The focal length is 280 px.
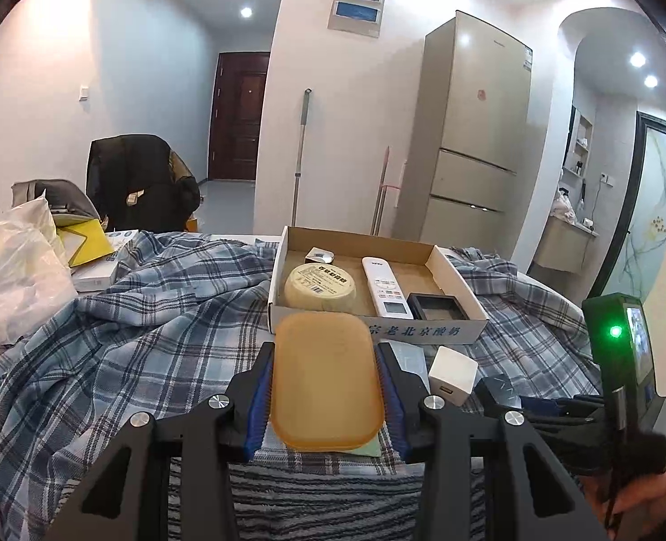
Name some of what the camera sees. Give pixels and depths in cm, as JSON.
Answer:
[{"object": "cardboard box", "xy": [447, 278], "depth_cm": 37.7}, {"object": "black tray", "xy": [437, 306], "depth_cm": 33.9}, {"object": "plaid cloth", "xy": [146, 334], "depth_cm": 21.6}, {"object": "amber lid", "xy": [325, 381], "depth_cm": 9.6}, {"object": "round tin", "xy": [320, 284], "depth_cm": 26.7}, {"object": "remote", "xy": [382, 284], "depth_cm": 34.8}]

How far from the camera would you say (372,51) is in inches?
51.52

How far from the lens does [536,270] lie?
206.1cm

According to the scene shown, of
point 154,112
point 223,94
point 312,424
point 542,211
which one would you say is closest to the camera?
point 312,424

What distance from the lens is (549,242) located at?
61.23 inches

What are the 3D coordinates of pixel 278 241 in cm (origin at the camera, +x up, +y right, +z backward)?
(5.1, -9.5, -47.2)

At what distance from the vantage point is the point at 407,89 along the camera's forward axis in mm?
1441

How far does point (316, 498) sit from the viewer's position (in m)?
0.12

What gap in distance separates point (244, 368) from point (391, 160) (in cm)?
170.2

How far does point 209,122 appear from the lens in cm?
356.8

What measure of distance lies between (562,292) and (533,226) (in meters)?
1.25

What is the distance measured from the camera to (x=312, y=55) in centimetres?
130.5

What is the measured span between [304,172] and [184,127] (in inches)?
92.04

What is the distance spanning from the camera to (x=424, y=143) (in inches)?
54.60

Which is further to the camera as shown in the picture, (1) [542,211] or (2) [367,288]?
(1) [542,211]

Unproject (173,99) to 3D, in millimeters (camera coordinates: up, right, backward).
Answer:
(1926, -1763, -2262)

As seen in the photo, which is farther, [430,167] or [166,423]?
[430,167]

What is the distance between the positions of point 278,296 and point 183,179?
1285mm
